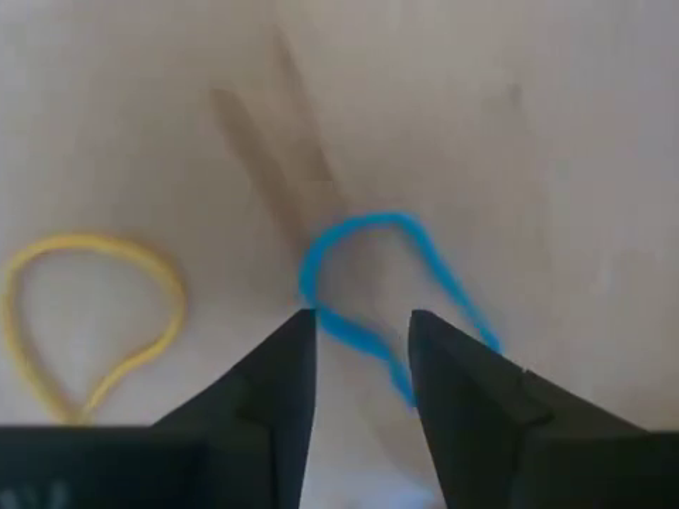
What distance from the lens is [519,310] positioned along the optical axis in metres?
0.13

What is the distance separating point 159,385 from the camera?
116 mm

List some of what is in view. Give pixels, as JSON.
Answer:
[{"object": "blue rubber band", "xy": [362, 276]}, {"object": "yellow rubber band", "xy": [88, 318]}]

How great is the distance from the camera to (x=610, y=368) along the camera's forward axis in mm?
150

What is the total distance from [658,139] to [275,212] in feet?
0.33

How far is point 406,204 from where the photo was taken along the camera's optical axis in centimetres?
11.2

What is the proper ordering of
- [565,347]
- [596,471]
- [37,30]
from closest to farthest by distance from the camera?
[596,471], [37,30], [565,347]

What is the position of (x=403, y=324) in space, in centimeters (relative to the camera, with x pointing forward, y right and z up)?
(12.5, 1.7, -1.9)

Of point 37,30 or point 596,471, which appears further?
point 37,30

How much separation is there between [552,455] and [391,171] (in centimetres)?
7.0

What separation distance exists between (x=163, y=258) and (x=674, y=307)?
5.95 inches

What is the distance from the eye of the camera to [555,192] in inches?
4.74

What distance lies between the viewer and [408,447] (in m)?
0.14

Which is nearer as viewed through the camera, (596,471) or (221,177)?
(596,471)

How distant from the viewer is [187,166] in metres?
0.10

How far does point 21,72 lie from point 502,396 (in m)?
0.10

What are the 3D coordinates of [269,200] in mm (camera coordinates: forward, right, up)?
(104, -16, 12)

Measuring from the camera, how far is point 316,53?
0.09 m
